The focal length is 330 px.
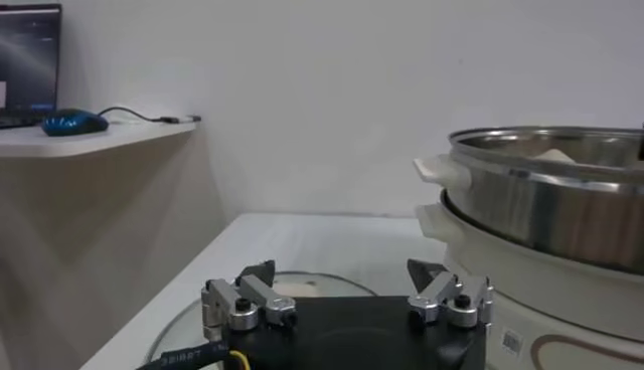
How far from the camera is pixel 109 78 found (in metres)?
0.72

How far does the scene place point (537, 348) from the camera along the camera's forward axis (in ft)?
0.91

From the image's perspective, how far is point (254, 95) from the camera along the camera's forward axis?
0.70m

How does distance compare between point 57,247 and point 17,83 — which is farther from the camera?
point 57,247

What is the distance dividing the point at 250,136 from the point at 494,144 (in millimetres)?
486

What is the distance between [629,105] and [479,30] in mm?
319

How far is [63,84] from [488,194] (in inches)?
35.30

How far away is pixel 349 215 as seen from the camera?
0.74 metres

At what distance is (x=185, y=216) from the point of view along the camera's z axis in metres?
0.79

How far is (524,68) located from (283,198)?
551mm

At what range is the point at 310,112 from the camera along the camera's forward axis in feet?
2.27

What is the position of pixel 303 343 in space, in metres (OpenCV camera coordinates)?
(-0.009, 0.065, 0.137)

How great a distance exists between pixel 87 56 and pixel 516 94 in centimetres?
90.3

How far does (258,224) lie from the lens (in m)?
0.70

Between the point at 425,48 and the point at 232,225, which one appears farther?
the point at 232,225

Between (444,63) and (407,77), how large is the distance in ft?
0.24

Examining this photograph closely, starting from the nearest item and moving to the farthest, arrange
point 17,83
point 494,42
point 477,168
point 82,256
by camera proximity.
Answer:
point 477,168 < point 494,42 < point 17,83 < point 82,256

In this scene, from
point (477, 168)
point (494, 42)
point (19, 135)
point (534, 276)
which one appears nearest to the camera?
point (534, 276)

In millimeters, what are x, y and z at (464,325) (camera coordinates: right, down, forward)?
(64, 63, 150)

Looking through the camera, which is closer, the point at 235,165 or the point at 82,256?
the point at 235,165

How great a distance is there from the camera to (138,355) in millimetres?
356

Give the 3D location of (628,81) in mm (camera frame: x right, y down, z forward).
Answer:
(563, -197, 608)

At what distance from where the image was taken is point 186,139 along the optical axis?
73.9 centimetres
